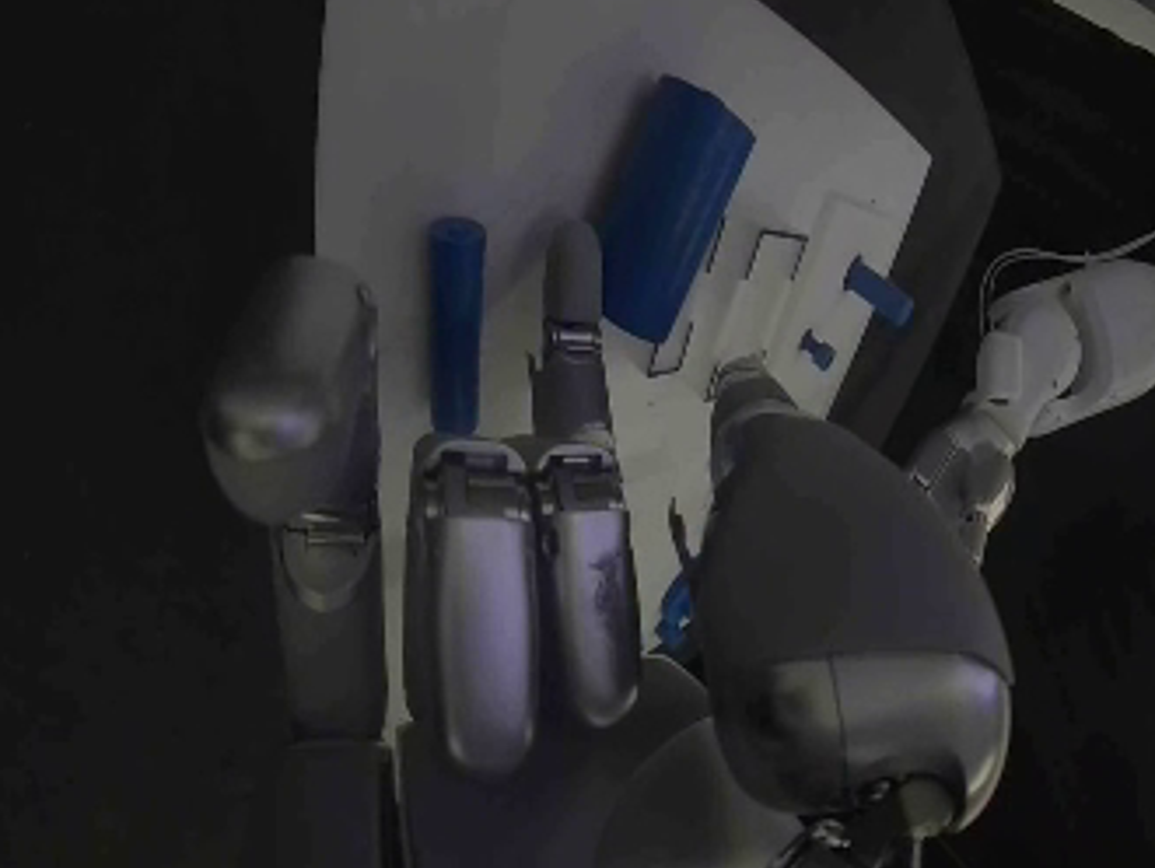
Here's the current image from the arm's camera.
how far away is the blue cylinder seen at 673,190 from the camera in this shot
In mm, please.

Its depth is about 129 mm.

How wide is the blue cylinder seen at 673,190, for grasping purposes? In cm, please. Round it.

Around 3 cm, I'd say.

